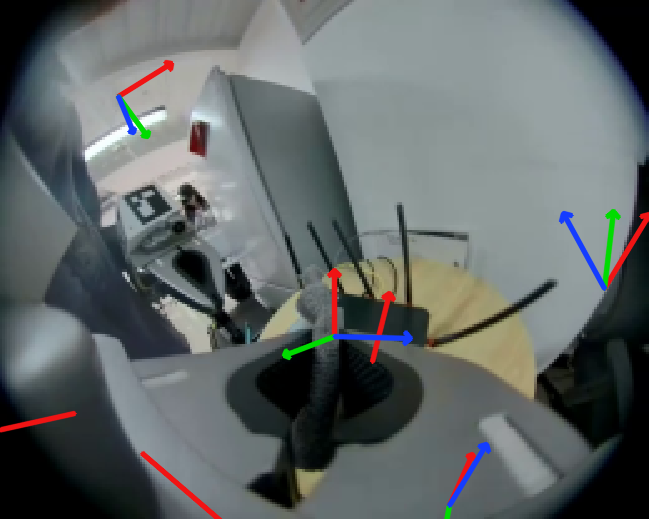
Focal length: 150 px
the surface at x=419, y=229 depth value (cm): 43
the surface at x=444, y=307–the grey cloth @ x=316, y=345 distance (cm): 32
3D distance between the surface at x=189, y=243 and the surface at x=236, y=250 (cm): 71
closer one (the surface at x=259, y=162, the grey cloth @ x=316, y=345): grey cloth @ x=316, y=345
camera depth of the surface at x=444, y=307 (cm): 27
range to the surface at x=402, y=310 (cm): 26
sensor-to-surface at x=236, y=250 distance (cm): 82
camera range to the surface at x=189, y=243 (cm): 18
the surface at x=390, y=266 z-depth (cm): 47
